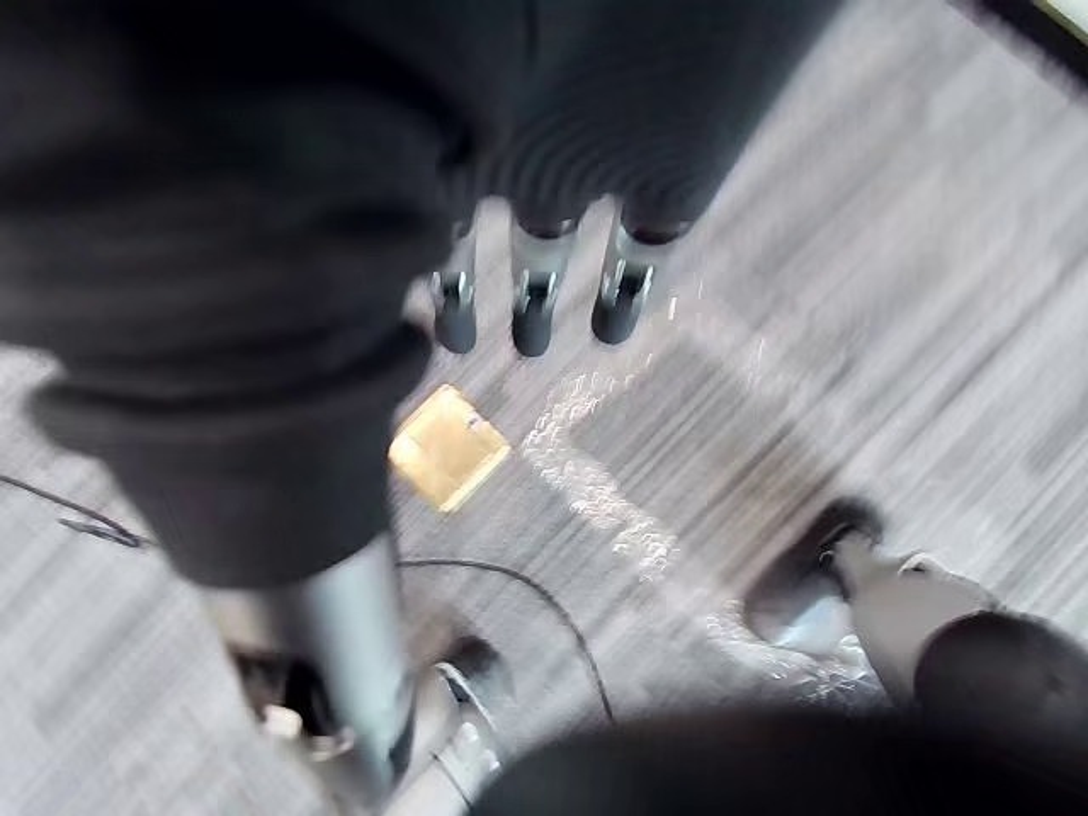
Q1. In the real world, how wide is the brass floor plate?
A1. 11.4 cm

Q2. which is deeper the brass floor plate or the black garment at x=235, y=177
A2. the brass floor plate

